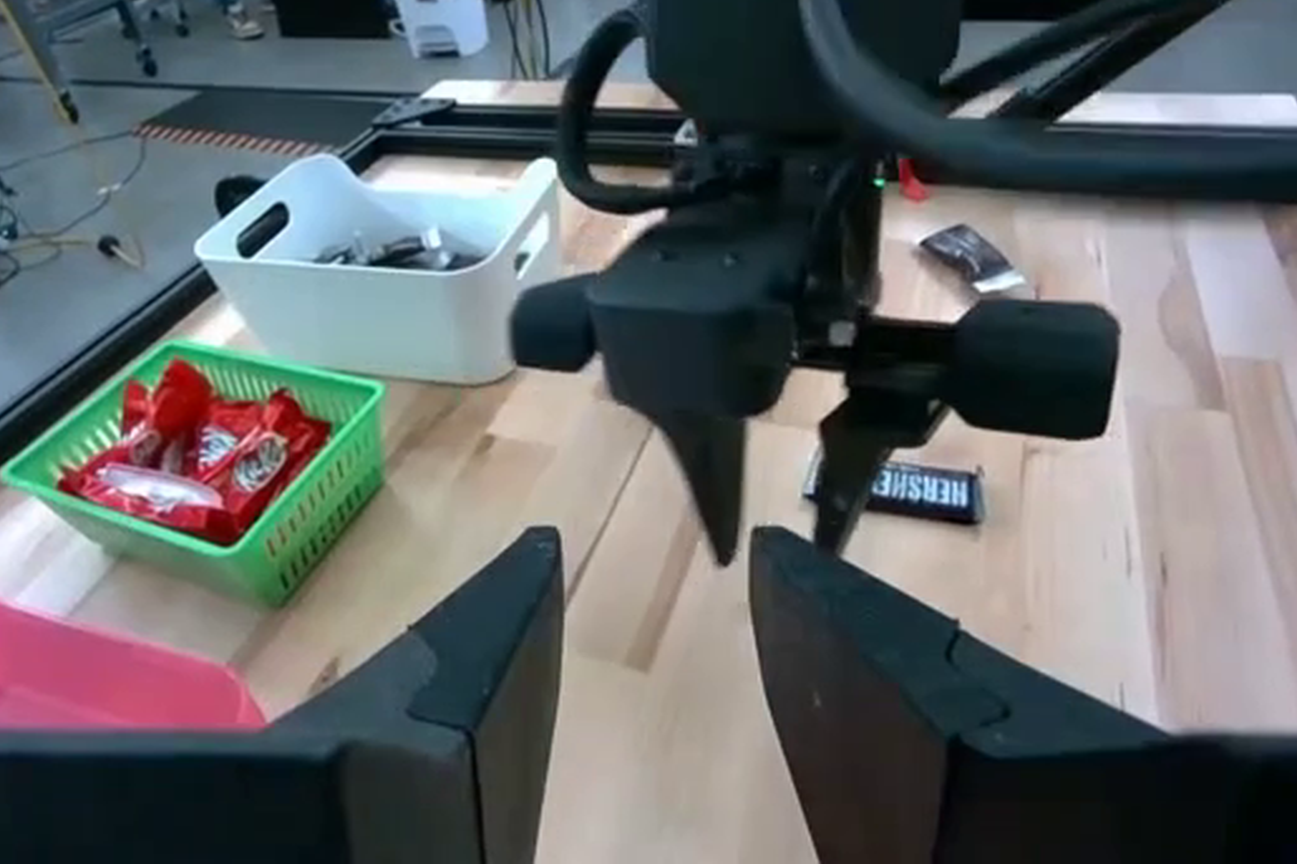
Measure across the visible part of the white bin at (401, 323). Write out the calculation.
Real span ≈ 20.3 cm
Edges: (207, 268), (557, 272)
Span in the image = sqrt((557 - 207)^2 + (272 - 268)^2) = 350 px
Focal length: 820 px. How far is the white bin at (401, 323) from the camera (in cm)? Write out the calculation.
Distance = focal length * real span / span in the image = 820 * 20.3 / 350 = 47.6 cm
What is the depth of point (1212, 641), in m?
0.302
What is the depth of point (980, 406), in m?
0.210
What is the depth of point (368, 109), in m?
3.430
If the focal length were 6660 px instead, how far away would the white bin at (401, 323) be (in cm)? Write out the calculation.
Distance = focal length * real span / span in the image = 6660 * 20.3 / 350 = 386.3 cm
